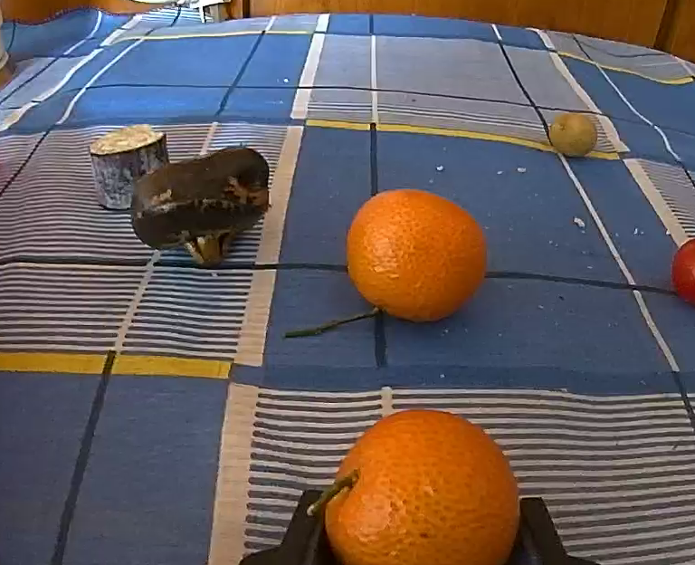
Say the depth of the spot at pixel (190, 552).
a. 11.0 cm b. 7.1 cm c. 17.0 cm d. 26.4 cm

a

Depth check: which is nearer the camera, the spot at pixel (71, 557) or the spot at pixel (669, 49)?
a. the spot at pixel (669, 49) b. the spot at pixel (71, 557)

b

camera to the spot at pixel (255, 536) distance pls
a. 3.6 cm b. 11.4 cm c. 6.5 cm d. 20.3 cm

b

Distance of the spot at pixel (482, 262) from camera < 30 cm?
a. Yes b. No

a

